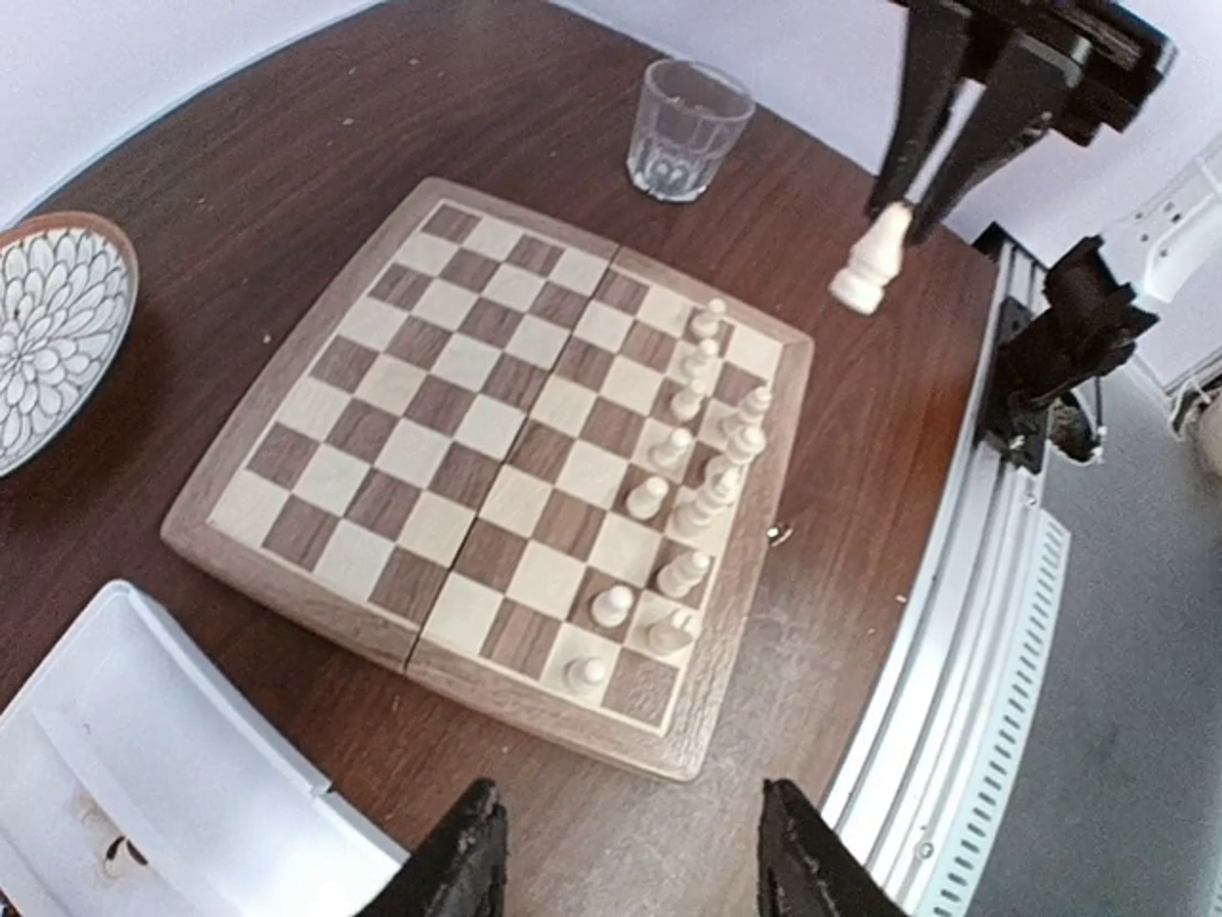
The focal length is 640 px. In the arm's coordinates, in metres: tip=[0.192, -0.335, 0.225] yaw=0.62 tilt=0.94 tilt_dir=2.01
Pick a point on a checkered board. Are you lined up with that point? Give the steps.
Checkered board: at (417, 478)
Where the gripper would land if lowered vertically: (527, 796)
Error right in the image ≈ -0.066 m
Error up in the image ≈ 0.144 m
Image right, in the arm's axes = (cos(yaw), sin(yaw)) = (cos(0.62), sin(0.62)) = (0.814, 0.581)
Image up, in the arm's axes = (-sin(yaw), cos(yaw)) = (-0.581, 0.814)
Move = error right × image right + error up × image up = -0.066 × (0.814, 0.581) + 0.144 × (-0.581, 0.814) = (-0.137, 0.079) m
Goal = tip + move = (0.192, -0.335) + (-0.137, 0.079) = (0.055, -0.256) m
Distance to move = √((-0.137)² + 0.079²) = 0.158 m
Lined up (within 0.02 m)? 0.158 ≥ 0.02, so no
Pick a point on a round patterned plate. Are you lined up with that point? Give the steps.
Round patterned plate: at (83, 333)
Where the gripper would land if lowered vertically: (527, 796)
Error right in the image ≈ -0.311 m
Error up in the image ≈ 0.221 m
Image right, in the arm's axes = (cos(yaw), sin(yaw)) = (cos(0.62), sin(0.62)) = (0.814, 0.581)
Image up, in the arm's axes = (-sin(yaw), cos(yaw)) = (-0.581, 0.814)
Move = error right × image right + error up × image up = -0.311 × (0.814, 0.581) + 0.221 × (-0.581, 0.814) = (-0.382, -0.001) m
Goal = tip + move = (0.192, -0.335) + (-0.382, -0.001) = (-0.190, -0.336) m
Distance to move = √((-0.382)² + (-0.001)²) = 0.382 m
Lined up (within 0.02 m)? 0.382 ≥ 0.02, so no
